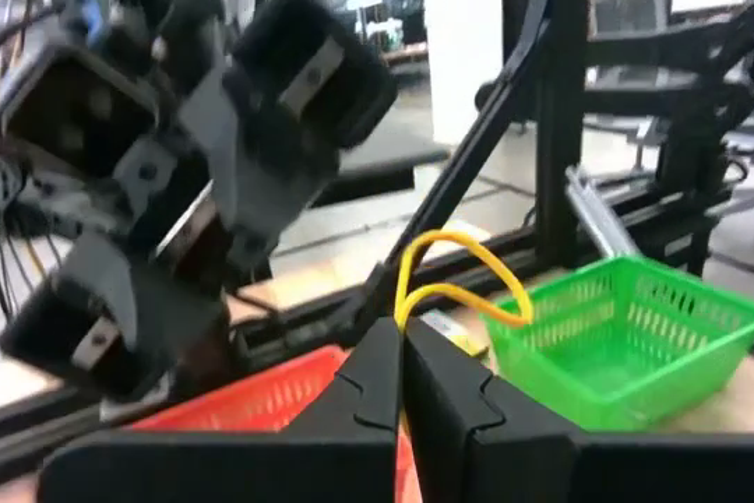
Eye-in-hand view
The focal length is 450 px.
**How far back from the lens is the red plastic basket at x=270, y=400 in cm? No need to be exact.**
Roughly 30cm from the viewpoint.

